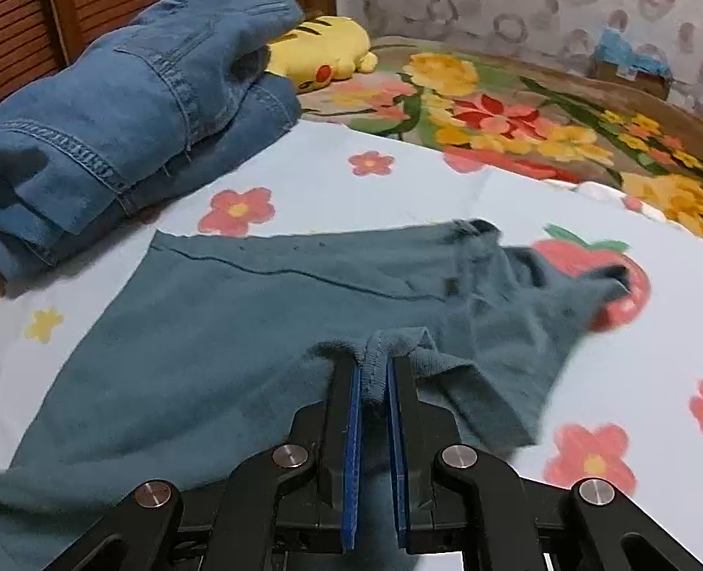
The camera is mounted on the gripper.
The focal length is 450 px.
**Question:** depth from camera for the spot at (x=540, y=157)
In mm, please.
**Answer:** 854 mm

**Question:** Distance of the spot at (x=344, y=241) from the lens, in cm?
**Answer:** 26.7 cm

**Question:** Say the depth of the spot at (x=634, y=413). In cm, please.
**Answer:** 18.3 cm

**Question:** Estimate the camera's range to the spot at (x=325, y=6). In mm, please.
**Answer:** 1440 mm

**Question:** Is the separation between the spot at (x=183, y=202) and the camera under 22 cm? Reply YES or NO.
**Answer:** NO

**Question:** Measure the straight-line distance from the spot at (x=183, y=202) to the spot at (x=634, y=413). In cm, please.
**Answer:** 31.7 cm

